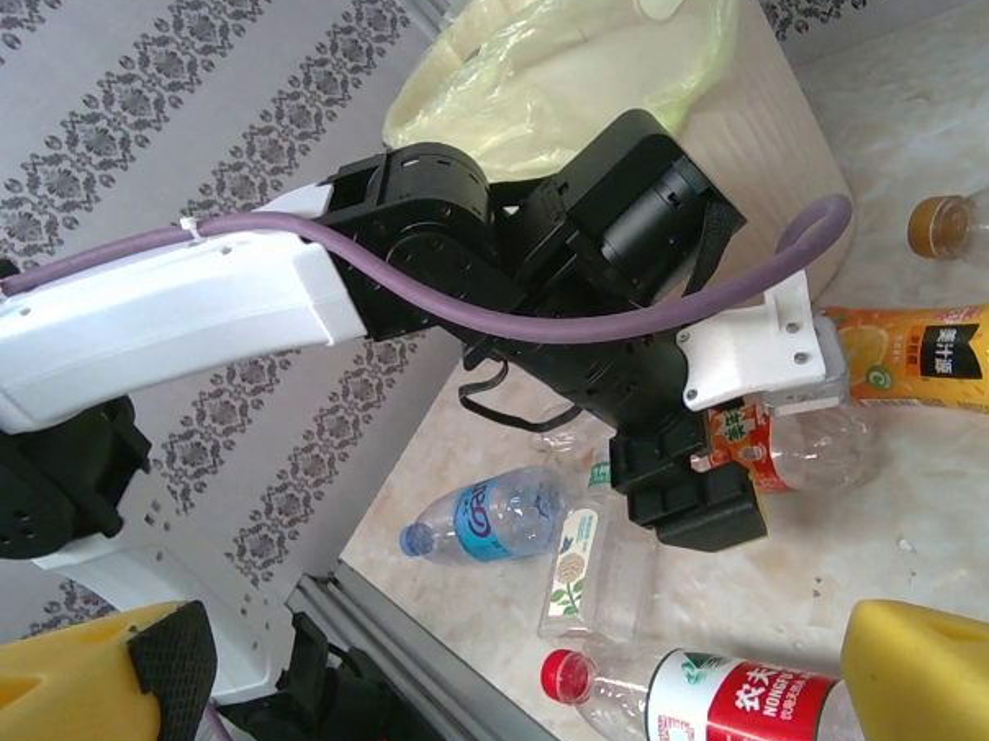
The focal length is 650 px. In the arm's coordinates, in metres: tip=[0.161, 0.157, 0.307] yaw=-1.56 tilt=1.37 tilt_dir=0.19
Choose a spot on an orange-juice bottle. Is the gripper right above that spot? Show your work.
Orange-juice bottle: pixel (976, 359)
Spot straight below the gripper: below the picture
Gap right in the picture ≈ 0.095 m
Gap up in the picture ≈ 0.204 m
Picture right, in the arm's axes = (cos(yaw), sin(yaw)) = (cos(-1.56), sin(-1.56)) = (0.011, -1.000)
Picture up, in the arm's axes = (-sin(yaw), cos(yaw)) = (1.000, 0.011)
Move = gap right × picture right + gap up × picture up = 0.095 × (0.011, -1.000) + 0.204 × (1.000, 0.011) = (0.205, -0.093) m
Goal = tip + move = (0.161, 0.157) + (0.205, -0.093) = (0.366, 0.064) m
Length of the move = √(0.205² + (-0.093)²) = 0.225 m
Lined up (within 0.02 m)? 0.225 ≥ 0.02, so no
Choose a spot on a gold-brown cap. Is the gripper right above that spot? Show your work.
Gold-brown cap: pixel (937, 231)
Spot straight below the gripper: below the picture
Gap right in the picture ≈ 0.129 m
Gap up in the picture ≈ 0.327 m
Picture right, in the arm's axes = (cos(yaw), sin(yaw)) = (cos(-1.56), sin(-1.56)) = (0.011, -1.000)
Picture up, in the arm's axes = (-sin(yaw), cos(yaw)) = (1.000, 0.011)
Move = gap right × picture right + gap up × picture up = 0.129 × (0.011, -1.000) + 0.327 × (1.000, 0.011) = (0.328, -0.125) m
Goal = tip + move = (0.161, 0.157) + (0.328, -0.125) = (0.489, 0.032) m
Length of the move = √(0.328² + (-0.125)²) = 0.351 m
Lined up (within 0.02 m)? 0.351 ≥ 0.02, so no
